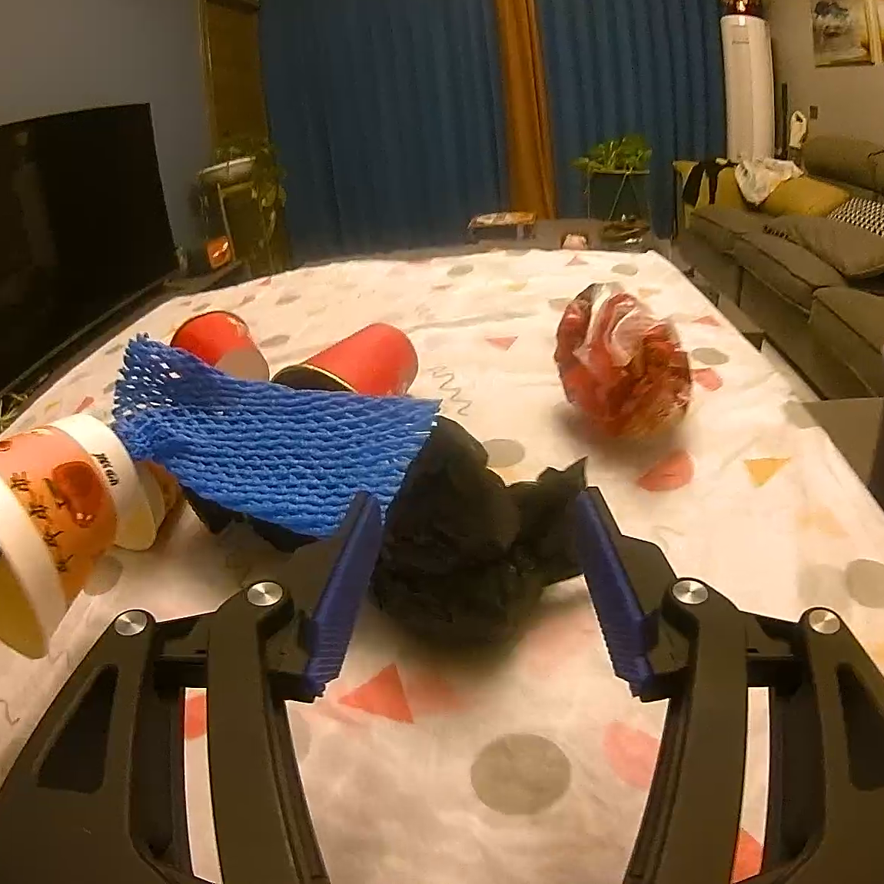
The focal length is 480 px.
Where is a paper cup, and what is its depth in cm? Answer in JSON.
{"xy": [218, 337], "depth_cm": 32.1}
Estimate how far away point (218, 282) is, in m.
1.88
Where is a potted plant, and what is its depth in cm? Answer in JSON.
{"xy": [616, 167], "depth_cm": 126.2}
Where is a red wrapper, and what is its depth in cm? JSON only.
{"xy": [624, 368], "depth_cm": 23.4}
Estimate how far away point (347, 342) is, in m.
0.28
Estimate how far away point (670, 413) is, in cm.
23.1
